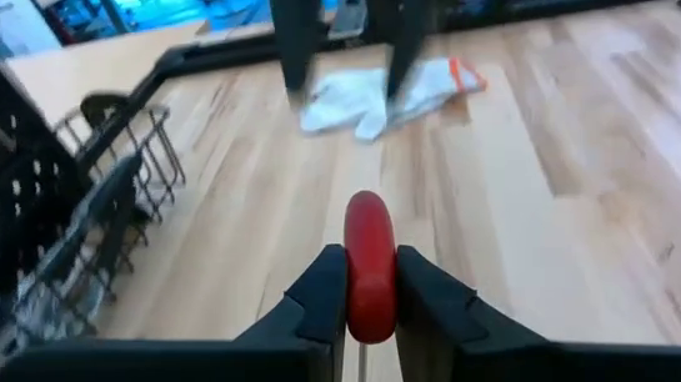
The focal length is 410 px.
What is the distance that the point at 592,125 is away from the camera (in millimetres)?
361

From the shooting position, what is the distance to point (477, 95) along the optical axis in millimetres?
433

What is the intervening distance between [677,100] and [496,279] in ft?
0.835

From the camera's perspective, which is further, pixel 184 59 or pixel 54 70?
pixel 54 70

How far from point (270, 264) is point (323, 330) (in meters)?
0.265

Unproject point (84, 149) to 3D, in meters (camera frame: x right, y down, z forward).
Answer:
(-0.315, -0.051, 0.485)

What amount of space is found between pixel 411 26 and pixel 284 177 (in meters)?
0.274

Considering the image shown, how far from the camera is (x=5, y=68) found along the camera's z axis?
307 mm

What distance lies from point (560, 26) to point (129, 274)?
559 mm

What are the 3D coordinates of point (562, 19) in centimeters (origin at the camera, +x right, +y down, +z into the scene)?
(28.3, -21.9, 52.2)

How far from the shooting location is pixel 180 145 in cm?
48.9

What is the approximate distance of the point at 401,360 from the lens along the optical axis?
87mm

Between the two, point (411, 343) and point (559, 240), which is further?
point (559, 240)

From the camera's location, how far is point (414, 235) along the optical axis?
312mm

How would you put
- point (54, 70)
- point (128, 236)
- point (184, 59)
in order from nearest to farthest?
point (128, 236) → point (184, 59) → point (54, 70)

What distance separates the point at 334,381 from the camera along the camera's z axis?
69 mm

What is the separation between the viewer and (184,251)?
0.349m

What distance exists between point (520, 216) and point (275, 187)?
0.215 m

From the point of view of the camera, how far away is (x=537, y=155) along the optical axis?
0.348m

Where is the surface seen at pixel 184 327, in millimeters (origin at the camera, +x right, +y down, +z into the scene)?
(-115, 101, 291)

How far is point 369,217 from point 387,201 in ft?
0.784

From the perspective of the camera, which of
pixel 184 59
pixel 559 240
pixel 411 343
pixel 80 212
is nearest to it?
pixel 411 343

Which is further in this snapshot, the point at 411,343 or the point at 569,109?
the point at 569,109
